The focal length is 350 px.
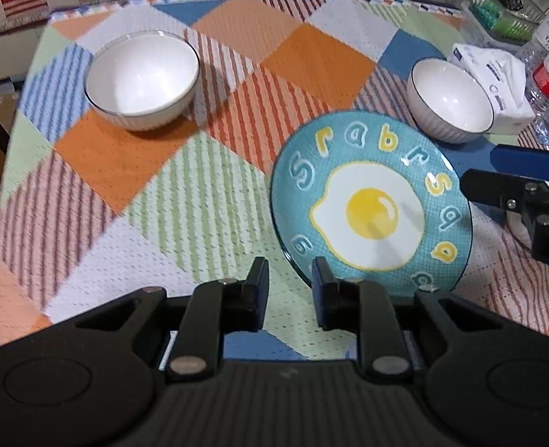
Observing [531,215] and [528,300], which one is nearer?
[531,215]

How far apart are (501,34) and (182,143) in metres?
0.53

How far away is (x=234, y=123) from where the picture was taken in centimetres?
35.3

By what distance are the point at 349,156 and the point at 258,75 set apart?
15.5cm

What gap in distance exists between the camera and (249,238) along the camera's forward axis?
310 mm

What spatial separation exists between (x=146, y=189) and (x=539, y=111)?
1.873 feet

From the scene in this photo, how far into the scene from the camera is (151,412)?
0.166 ft

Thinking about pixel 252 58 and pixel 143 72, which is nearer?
pixel 143 72

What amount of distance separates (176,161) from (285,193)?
11.9 cm

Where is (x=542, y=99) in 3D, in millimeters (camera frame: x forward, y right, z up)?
(394, 421, 180)

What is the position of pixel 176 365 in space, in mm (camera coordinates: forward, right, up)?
(65, -20, -30)

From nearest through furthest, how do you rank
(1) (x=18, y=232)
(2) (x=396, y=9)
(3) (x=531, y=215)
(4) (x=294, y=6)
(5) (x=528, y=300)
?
(3) (x=531, y=215) < (1) (x=18, y=232) < (5) (x=528, y=300) < (4) (x=294, y=6) < (2) (x=396, y=9)

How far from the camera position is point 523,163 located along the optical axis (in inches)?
7.15

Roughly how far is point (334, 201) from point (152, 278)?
0.18 metres

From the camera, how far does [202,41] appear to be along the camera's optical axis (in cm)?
39.2

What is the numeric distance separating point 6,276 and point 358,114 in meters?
0.38

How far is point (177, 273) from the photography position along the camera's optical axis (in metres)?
0.29

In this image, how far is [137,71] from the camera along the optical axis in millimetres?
328

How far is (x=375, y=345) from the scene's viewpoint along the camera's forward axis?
70 mm

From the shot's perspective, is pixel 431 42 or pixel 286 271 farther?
pixel 431 42

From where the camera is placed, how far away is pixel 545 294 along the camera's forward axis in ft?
1.07

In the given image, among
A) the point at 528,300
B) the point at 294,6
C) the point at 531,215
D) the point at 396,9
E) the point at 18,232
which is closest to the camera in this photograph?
the point at 531,215

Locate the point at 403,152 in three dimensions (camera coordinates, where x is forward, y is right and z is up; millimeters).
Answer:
(327, 131, 70)
